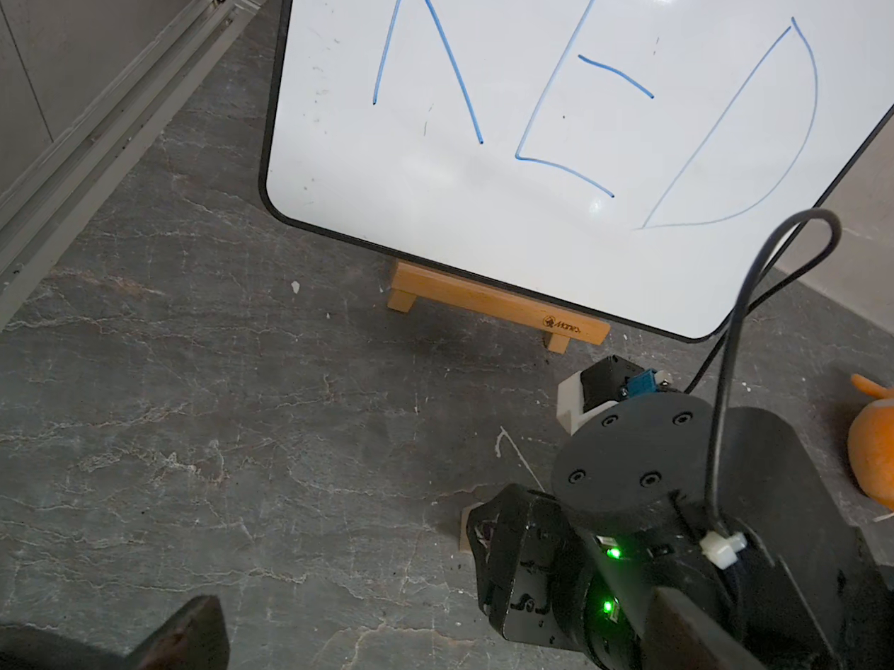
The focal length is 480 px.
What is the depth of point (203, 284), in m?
0.355
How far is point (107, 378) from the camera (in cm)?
30.8
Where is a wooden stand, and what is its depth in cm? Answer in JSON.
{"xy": [419, 281], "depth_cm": 35.9}
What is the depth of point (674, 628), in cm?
8.1
